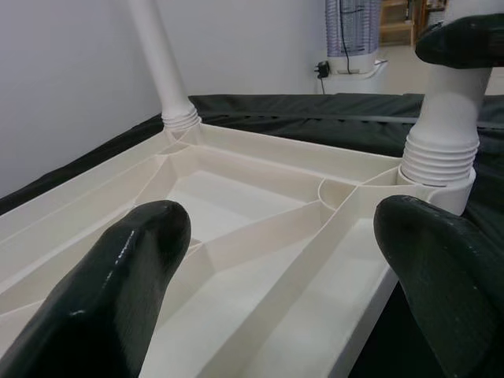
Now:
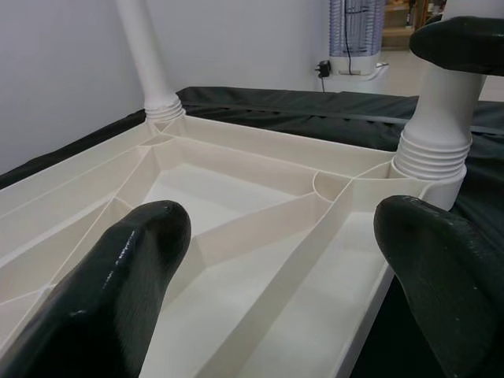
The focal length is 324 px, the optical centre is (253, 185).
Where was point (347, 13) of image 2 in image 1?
[343, 13]
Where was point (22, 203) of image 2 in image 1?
[49, 214]
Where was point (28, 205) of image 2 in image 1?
[56, 215]
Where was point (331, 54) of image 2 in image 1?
[329, 55]
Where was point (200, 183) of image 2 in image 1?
[215, 186]
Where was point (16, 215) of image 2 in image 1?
[47, 225]
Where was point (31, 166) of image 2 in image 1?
[50, 179]
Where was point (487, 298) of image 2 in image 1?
on the gripper
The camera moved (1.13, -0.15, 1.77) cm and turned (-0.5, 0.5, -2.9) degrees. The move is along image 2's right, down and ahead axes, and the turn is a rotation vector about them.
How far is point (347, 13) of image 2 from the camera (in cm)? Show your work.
In image 1: (343, 13)
Lens distortion: small
Corrected for the turn = (343, 13) rotated by (0.5, -0.5, 2.9) degrees = (349, 15)
Parallax in x = 349 - 347 = 2 px, too small to triangulate
Depth ≈ 107.5 cm
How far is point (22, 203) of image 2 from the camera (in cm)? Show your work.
In image 1: (49, 214)
Lens distortion: small
Corrected for the turn = (49, 214) rotated by (0.5, -0.5, 2.9) degrees = (44, 201)
Parallax in x = 44 - 22 = 22 px
Pixels from centre = 44 - 253 = -209 px
Depth = (focal length * move right - pixels from centre * move ahead) / parallax = (324 * 1.13 - (-209) * 1.77) / 22 = (366.12 - (-369.93)) / 22 = 736.05 / 22 = 33.5 cm
